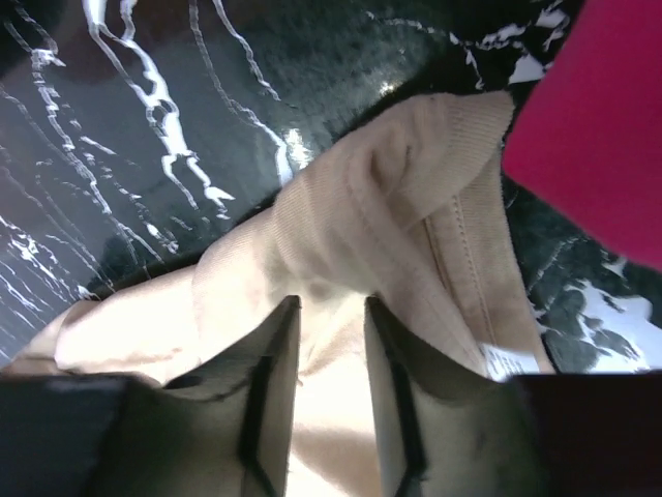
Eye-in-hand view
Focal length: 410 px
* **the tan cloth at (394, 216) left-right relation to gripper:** Right.
